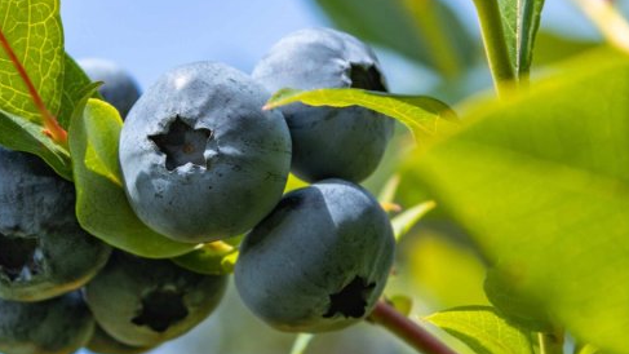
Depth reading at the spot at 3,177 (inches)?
6.5 inches, roughly.
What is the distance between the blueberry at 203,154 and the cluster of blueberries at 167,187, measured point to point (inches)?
Approximately 0.2 inches.
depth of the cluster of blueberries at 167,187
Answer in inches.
6.1 inches, roughly.
